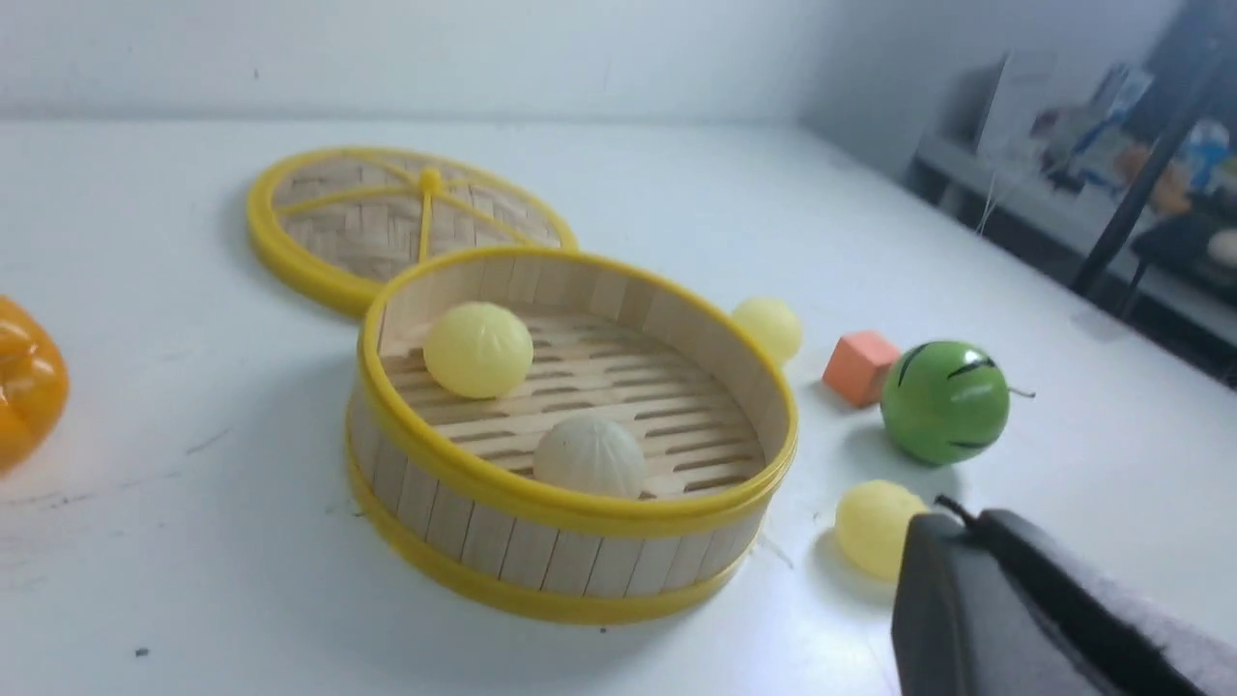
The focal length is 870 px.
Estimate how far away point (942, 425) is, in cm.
52.4
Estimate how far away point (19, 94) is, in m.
0.59
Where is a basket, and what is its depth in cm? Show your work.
Pixel: (560, 554)
Edges: (360, 375), (768, 499)
Apparent size = sqrt((768 - 360)^2 + (499 - 375)^2) = 426 px
Physical size: about 19.1 cm
Distance from the camera = focal length * physical size / apparent size = 870 * 19.1 / 426 = 39.0 cm
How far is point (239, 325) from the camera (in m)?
0.49
